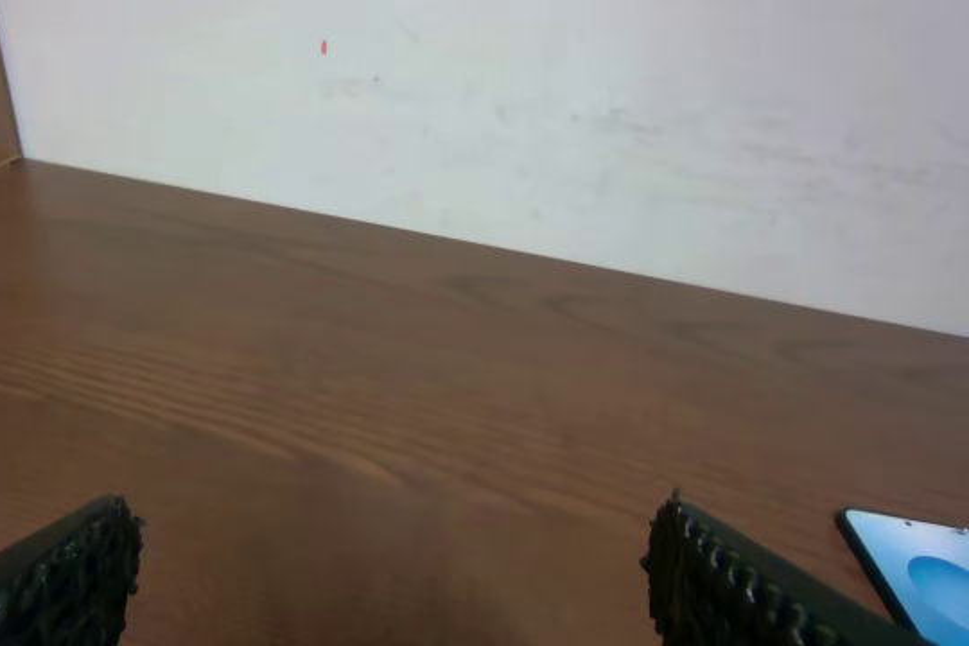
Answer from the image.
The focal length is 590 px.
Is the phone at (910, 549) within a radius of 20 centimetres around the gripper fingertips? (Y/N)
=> N
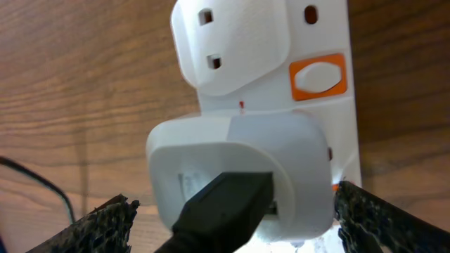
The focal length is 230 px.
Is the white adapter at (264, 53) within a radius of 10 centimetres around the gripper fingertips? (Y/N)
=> Y
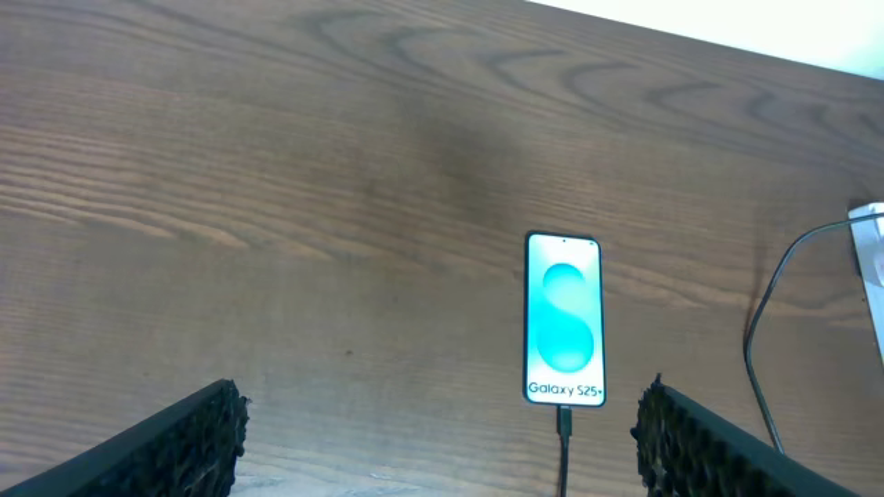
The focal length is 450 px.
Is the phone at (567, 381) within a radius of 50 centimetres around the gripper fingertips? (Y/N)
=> Y
